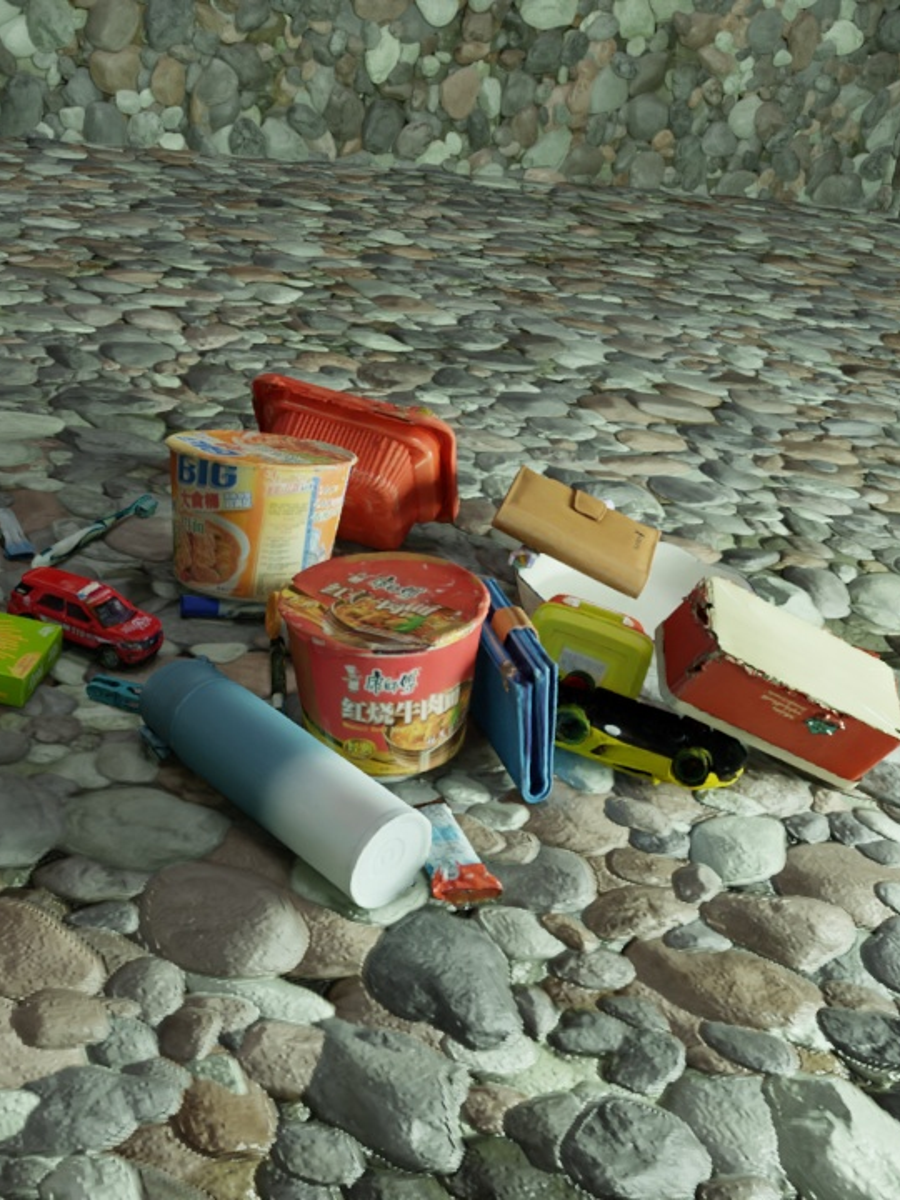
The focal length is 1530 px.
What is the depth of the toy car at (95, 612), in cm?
111.1
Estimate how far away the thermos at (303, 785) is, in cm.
93.9
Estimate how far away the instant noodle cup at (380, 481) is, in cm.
132.0
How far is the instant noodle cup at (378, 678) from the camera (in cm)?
101.5
